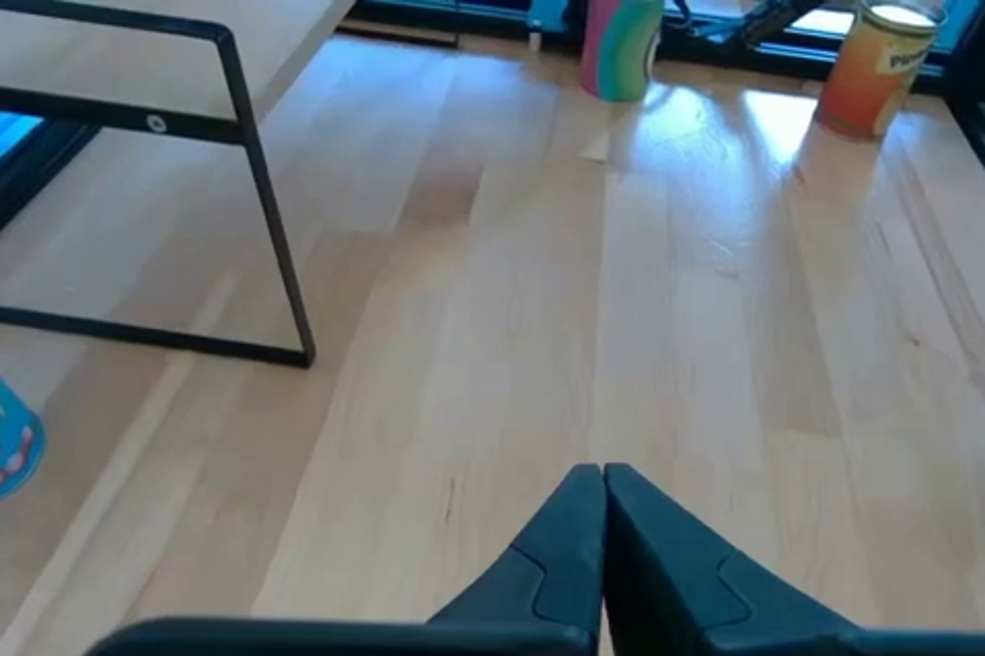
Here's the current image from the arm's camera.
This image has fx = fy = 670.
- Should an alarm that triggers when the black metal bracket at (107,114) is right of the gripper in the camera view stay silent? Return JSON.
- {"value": "yes"}
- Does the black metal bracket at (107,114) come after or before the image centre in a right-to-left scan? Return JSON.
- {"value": "after"}
